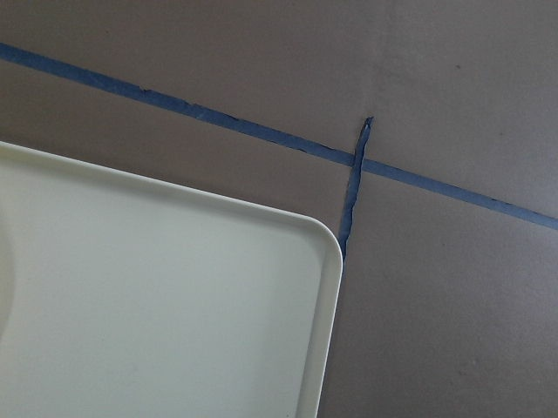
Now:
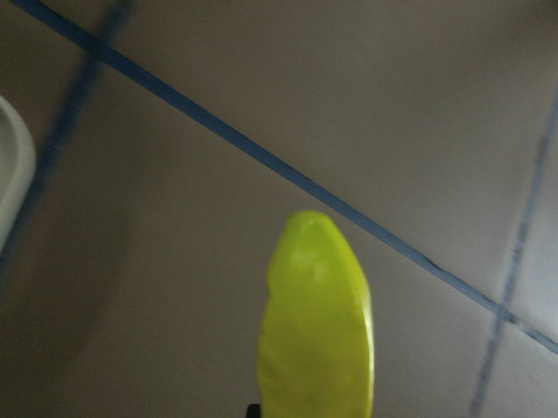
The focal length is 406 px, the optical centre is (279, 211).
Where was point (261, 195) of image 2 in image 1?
[545, 250]
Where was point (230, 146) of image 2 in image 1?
[515, 220]
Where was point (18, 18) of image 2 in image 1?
[376, 182]
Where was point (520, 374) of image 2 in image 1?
out of view
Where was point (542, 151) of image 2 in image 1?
out of view
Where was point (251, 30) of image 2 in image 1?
[505, 124]
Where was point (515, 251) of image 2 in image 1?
out of view
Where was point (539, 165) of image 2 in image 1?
out of view
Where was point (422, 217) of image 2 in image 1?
out of view
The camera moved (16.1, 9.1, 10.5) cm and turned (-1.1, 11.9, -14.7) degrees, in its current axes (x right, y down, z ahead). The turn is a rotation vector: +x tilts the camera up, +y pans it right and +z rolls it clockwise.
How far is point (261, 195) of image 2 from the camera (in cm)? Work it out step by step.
Same point in image 1: (545, 250)
Lens distortion: small
With the camera's turn undone = (545, 250) rotated by (1.1, -11.9, 14.7) degrees = (423, 288)
Disparity in x = 423 - 261 = 162 px
Pixels from centre = 423 - 279 = 144 px
Depth = (focal length × move right - pixels from centre × move ahead) / disparity = (406 × 16.1 - 144 × 10.5) / 162 = (6536.6 - 1512) / 162 = 5024.6 / 162 = 31.0 cm
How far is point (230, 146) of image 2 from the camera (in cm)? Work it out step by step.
Same point in image 1: (515, 220)
Lens distortion: small
With the camera's turn undone = (515, 220) rotated by (1.1, -11.9, 14.7) degrees = (406, 256)
Disparity in x = 406 - 230 = 176 px
Pixels from centre = 406 - 279 = 127 px
Depth = (focal length × move right - pixels from centre × move ahead) / disparity = (406 × 16.1 - 127 × 10.5) / 176 = (6536.6 - 1333.5) / 176 = 5203.1 / 176 = 29.6 cm
